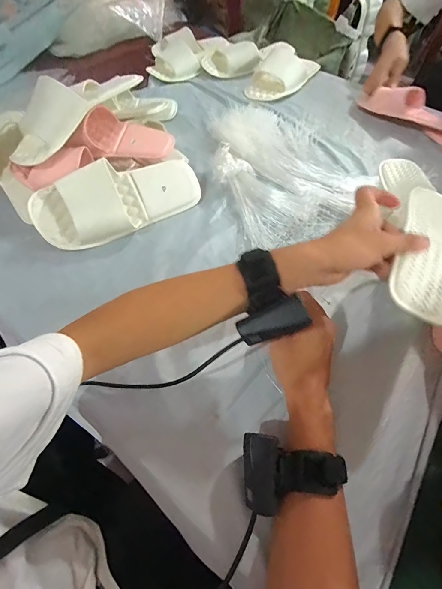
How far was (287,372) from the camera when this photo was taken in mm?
346

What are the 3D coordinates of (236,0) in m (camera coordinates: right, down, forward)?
(0.063, -1.199, 1.295)

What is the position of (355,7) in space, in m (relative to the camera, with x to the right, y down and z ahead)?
(0.438, -0.935, 1.041)

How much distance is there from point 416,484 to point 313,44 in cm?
163.1

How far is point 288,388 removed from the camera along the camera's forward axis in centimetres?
33.9

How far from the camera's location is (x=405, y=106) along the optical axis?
2.221 ft

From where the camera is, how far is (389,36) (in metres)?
0.728

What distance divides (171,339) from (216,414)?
0.112m

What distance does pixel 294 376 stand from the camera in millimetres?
341

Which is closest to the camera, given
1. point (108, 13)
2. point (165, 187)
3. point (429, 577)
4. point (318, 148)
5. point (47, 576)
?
point (429, 577)

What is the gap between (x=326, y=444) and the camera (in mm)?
308

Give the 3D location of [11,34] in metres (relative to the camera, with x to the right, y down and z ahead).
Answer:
(-0.526, -0.651, 0.783)

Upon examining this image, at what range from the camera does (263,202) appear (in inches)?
21.78

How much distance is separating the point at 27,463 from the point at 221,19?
5.487 ft

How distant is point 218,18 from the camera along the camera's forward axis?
1308mm

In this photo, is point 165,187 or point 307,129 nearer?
point 165,187

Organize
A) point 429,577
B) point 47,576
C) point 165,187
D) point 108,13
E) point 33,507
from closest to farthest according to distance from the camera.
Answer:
point 429,577, point 47,576, point 33,507, point 165,187, point 108,13

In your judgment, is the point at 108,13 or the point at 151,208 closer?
the point at 151,208

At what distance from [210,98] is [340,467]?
31.78 inches

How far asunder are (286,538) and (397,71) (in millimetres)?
901

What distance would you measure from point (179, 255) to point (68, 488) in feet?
1.338

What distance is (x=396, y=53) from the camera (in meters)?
0.694
